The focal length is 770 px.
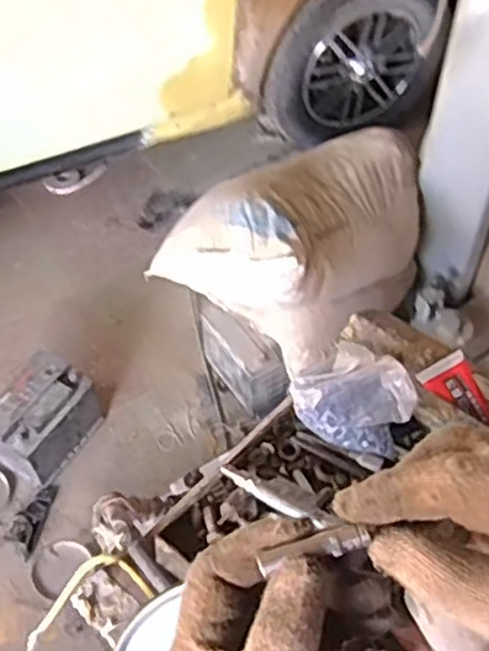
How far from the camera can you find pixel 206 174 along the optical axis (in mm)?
2293

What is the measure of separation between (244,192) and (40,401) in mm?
613

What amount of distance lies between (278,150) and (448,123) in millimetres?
886

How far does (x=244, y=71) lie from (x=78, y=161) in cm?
49.9

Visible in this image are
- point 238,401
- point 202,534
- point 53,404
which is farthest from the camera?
point 238,401

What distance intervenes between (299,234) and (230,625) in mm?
1124

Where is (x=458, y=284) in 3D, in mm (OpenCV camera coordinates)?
(463, -83, 1724)

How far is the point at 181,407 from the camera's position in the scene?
1834 mm

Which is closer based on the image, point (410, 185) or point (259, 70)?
point (410, 185)

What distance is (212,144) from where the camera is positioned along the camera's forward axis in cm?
234.6

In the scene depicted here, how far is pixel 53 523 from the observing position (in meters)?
1.683

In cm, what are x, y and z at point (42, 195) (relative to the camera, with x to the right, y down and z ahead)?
(-58.9, -37.5, 224.3)

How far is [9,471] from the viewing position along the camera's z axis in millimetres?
1717

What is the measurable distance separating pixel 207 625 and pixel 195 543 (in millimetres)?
408

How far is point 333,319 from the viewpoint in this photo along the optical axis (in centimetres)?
159.6

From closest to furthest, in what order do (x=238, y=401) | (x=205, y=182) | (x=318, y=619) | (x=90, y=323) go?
1. (x=318, y=619)
2. (x=238, y=401)
3. (x=90, y=323)
4. (x=205, y=182)

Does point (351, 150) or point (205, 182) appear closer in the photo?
point (351, 150)

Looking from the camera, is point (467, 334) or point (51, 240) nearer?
point (467, 334)

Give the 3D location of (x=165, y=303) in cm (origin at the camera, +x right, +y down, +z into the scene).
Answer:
(-21.1, -5.6, 203.7)

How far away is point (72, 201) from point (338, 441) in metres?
1.629

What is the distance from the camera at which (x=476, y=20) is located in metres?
1.392

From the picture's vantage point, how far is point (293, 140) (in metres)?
2.271

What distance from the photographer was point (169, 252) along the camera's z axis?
1.615 m
